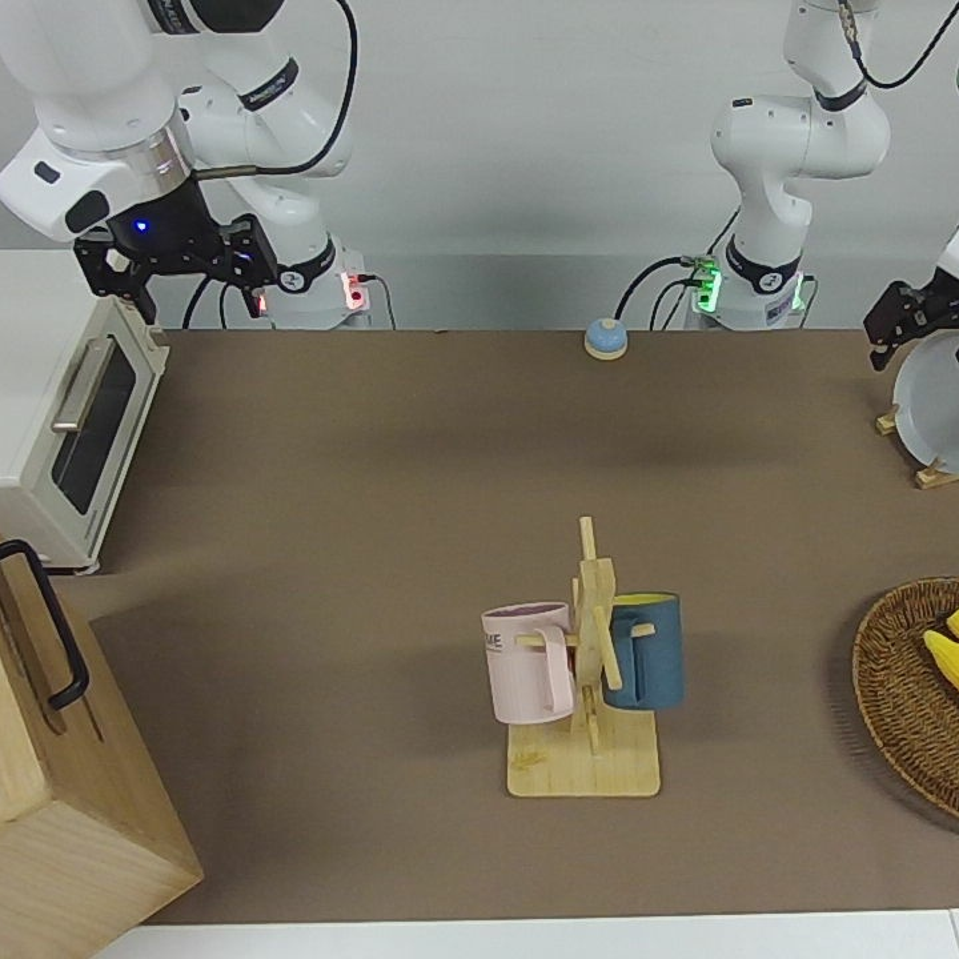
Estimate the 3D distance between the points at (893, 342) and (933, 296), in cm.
5.8
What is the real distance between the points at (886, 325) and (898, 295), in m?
0.031
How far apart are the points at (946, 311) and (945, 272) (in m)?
0.044
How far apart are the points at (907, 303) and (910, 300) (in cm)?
0.4
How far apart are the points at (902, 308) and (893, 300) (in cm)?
1.3
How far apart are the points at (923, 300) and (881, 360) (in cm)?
8.2
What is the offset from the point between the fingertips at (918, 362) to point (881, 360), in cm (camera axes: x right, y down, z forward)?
-4.7, 0.0, -2.0
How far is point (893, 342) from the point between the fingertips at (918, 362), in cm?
7.1
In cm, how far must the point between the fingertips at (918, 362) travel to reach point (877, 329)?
8.8
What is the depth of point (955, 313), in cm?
74.4
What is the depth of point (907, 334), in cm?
77.3
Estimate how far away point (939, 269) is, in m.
0.728
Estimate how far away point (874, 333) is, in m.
0.776
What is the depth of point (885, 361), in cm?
81.1
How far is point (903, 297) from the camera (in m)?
0.737
